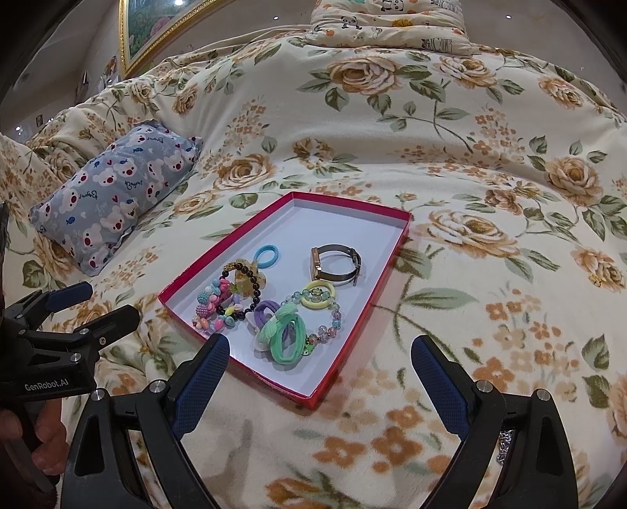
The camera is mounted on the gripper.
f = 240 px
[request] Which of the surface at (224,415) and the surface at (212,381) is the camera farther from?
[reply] surface at (224,415)
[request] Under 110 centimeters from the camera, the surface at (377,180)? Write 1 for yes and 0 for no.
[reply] 1
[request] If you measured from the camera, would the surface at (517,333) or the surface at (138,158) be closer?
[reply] surface at (517,333)
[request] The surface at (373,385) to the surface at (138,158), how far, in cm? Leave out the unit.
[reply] 77.3
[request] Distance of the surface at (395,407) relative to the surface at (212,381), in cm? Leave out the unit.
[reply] 13.0
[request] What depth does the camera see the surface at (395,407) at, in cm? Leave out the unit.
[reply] 14.8
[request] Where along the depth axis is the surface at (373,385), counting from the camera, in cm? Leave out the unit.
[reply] 16.8
